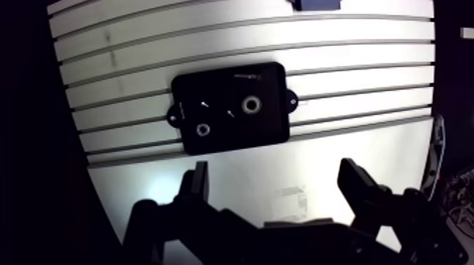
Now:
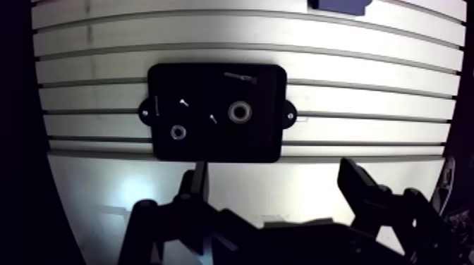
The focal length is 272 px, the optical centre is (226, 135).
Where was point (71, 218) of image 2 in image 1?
[115, 222]
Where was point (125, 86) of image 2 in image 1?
[151, 98]
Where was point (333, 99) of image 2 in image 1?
[326, 81]
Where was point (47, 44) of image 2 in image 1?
[74, 72]
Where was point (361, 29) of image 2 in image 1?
[341, 20]
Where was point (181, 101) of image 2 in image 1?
[202, 103]
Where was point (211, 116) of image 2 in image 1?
[228, 112]
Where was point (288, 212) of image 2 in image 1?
[305, 183]
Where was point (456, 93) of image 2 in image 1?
[433, 59]
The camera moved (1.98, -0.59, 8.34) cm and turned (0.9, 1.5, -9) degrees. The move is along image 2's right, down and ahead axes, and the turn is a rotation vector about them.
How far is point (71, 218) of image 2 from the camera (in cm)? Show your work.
Same point in image 1: (115, 222)
Lens distortion: too large to triangulate
Depth by eye ≈ 49.0 cm
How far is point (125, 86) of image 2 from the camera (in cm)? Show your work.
Same point in image 1: (151, 98)
Lens distortion: too large to triangulate
Depth by eye ≈ 39.9 cm
